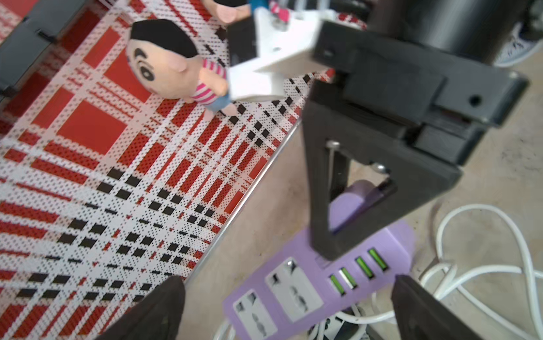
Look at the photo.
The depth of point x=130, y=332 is 7.3 cm.
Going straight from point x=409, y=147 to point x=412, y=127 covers 0.7 cm.
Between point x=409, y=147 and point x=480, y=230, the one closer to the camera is point x=409, y=147.
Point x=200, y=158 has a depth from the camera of 54.5 cm.
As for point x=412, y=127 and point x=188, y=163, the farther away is point x=188, y=163.
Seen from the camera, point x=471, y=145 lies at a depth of 6.9 cm.
